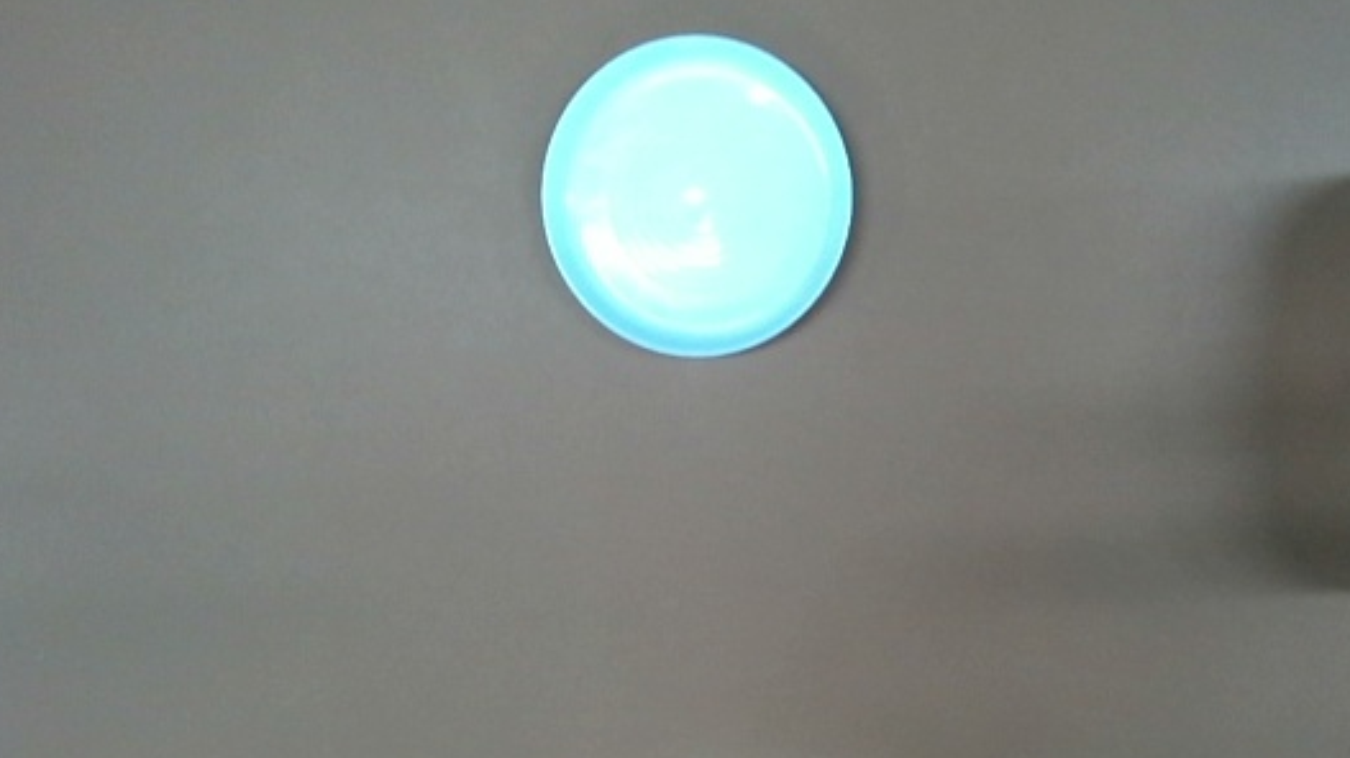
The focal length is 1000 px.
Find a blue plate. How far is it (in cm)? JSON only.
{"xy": [695, 185], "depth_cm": 59.8}
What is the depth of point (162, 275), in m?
0.62
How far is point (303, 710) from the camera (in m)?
0.67
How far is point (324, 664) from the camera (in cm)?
66.0
